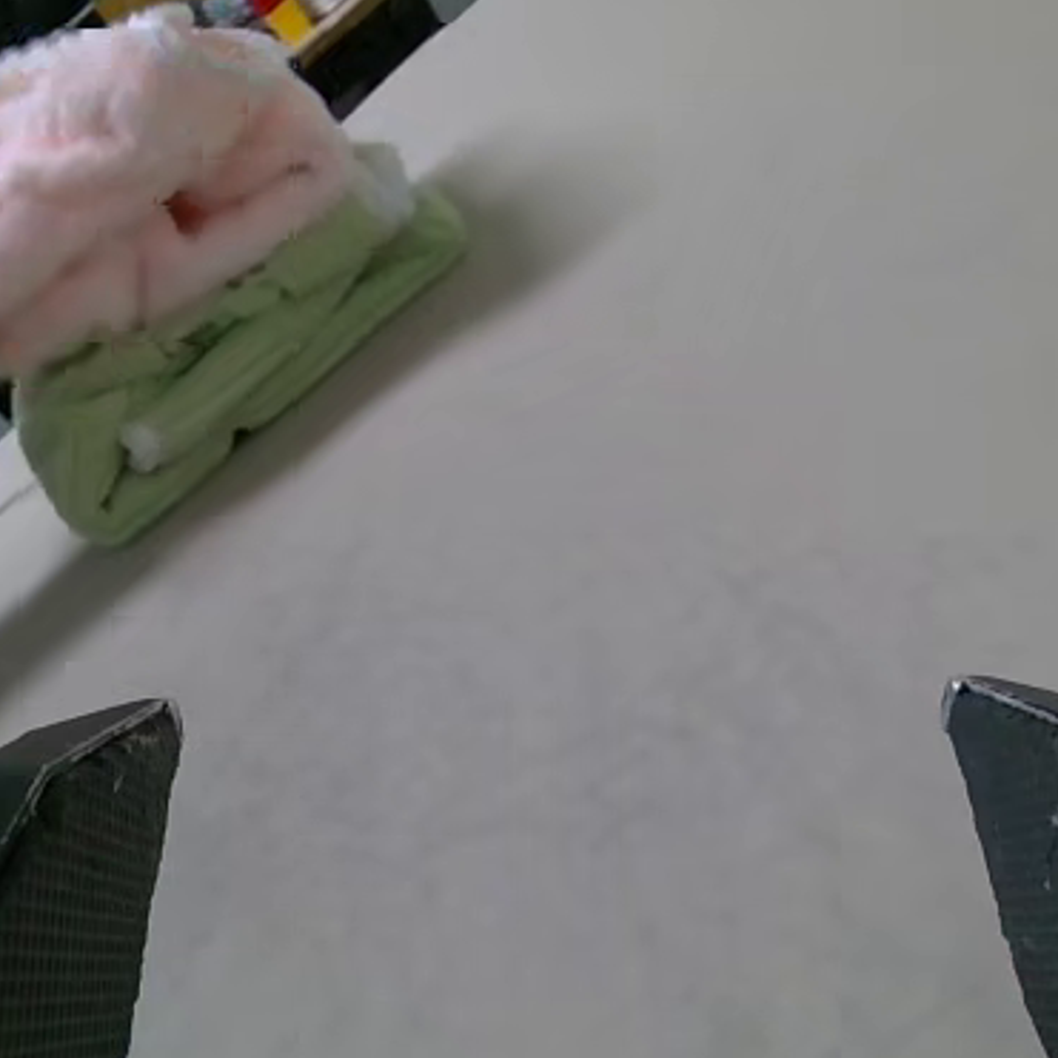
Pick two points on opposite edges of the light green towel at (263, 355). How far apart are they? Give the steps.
Actual span: about 15.4 cm
Edge pixels: (42, 480), (462, 244)
Apparent span = sqrt((462 - 42)^2 + (480 - 244)^2) = 482 px
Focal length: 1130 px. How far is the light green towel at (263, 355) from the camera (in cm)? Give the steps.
Depth = focal length * actual span / apparent span = 1130 * 15.4 / 482 = 36.1 cm
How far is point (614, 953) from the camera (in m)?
0.153
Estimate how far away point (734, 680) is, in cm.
17.3
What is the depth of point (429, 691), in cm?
21.8
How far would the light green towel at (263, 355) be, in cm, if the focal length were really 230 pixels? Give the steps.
Depth = focal length * actual span / apparent span = 230 * 15.4 / 482 = 7.3 cm
